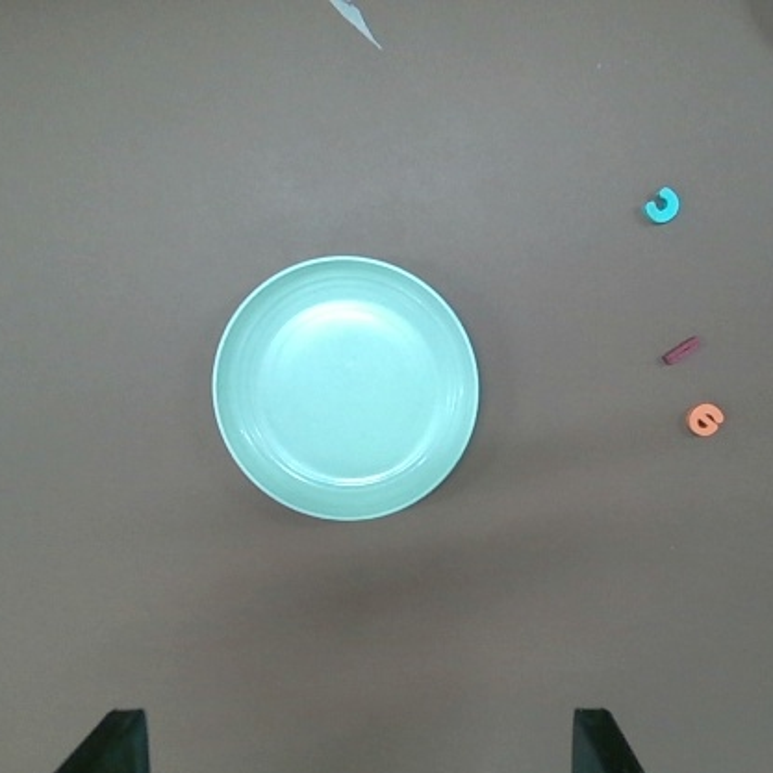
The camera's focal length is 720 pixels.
fingertip move to the green plate at 347,388 (L/R, U/D, F/B): 0.04 meters left; 0.08 meters up; 0.40 meters forward
